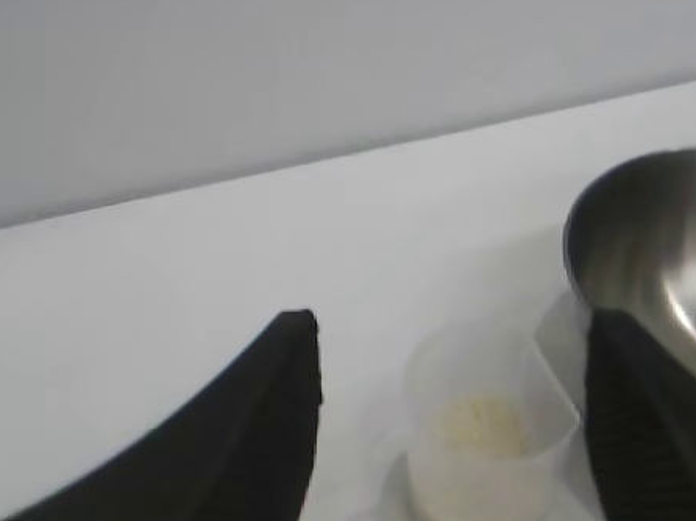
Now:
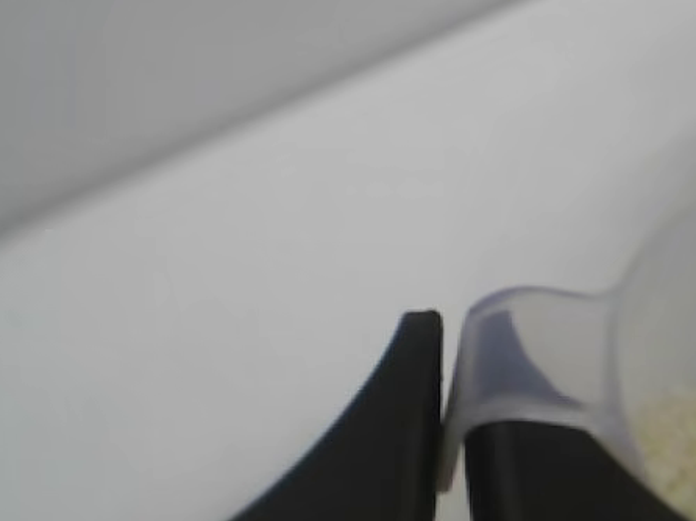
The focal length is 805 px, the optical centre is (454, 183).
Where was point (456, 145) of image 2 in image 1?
[391, 200]
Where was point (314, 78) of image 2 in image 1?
[309, 134]
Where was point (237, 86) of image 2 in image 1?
[258, 128]
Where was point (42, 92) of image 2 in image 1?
[139, 107]
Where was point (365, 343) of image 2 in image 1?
[307, 304]
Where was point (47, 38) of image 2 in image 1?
[153, 75]
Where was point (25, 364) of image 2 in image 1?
[93, 272]
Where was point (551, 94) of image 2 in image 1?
[460, 182]
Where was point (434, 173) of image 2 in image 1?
[372, 215]
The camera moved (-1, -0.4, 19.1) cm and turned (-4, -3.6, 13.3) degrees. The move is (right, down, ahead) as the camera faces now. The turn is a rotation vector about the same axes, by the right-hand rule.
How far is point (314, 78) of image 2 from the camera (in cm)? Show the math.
Match in image 1: (309, 134)
Lens distortion: small
With the camera's turn undone = (309, 134) rotated by (4, 3.6, -13.3) degrees = (346, 107)
Shift in x = 346 − 314 = 32 px
Pixels from centre = 346 − 454 = -108 px
Depth = (focal length × move right − pixels from centre × move ahead) ÷ shift = (805 × (-1) − (-108) × 19.1) ÷ 32 = (-805 − (-2062.8)) ÷ 32 = 1257.8 ÷ 32 = 39.3 cm
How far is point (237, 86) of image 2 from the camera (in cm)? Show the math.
Match in image 1: (258, 128)
Lens distortion: small
With the camera's turn undone = (258, 128) rotated by (4, 3.6, -13.3) degrees = (296, 113)
Shift in x = 296 − 237 = 59 px
Pixels from centre = 296 − 454 = -158 px
Depth = (focal length × move right − pixels from centre × move ahead) ÷ shift = (805 × (-1) − (-158) × 19.1) ÷ 59 = (-805 − (-3017.8)) ÷ 59 = 2212.8 ÷ 59 = 37.5 cm
